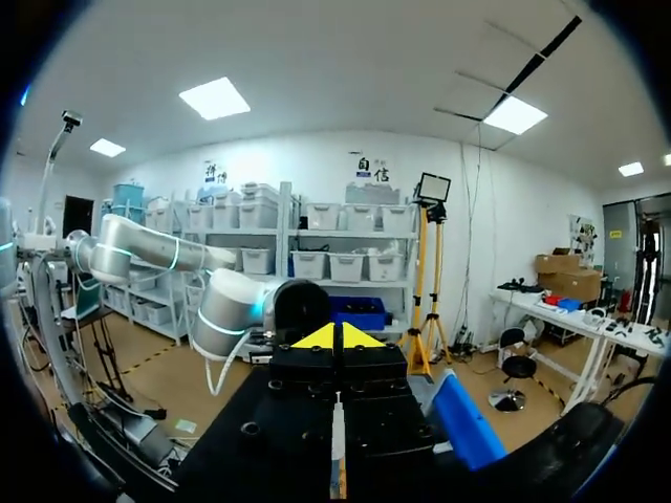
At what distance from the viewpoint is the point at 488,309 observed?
90.51 inches

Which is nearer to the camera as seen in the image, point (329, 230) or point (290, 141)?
point (329, 230)

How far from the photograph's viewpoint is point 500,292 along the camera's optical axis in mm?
1860

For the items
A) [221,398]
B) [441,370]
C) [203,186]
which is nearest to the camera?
[221,398]

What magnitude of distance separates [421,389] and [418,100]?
2.200 meters

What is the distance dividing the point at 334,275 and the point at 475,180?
2.111m

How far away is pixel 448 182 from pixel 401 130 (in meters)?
1.134

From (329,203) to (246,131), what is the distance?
5.299 feet

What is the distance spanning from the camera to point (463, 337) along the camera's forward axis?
2.247 metres

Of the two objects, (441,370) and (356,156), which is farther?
(356,156)

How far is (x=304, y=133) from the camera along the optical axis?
244.2 centimetres

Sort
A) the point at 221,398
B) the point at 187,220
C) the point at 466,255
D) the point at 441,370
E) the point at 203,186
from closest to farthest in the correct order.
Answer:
the point at 221,398, the point at 441,370, the point at 187,220, the point at 466,255, the point at 203,186

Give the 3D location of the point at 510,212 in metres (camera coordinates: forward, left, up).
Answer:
(2.315, -2.292, 0.437)

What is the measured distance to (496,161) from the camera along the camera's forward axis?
2.337 metres

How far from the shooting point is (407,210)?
5.971 ft

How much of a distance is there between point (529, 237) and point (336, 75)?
3.143m

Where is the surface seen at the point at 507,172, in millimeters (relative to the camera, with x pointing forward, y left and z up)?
(2324, -2358, 1015)

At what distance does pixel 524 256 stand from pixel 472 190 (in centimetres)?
125.7

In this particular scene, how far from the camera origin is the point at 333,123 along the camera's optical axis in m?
2.261

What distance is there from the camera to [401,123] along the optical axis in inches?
85.10

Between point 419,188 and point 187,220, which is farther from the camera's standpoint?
point 187,220

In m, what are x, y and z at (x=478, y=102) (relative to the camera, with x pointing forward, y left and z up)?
(1.465, -1.316, 1.353)

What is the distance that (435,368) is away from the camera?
1.863 m
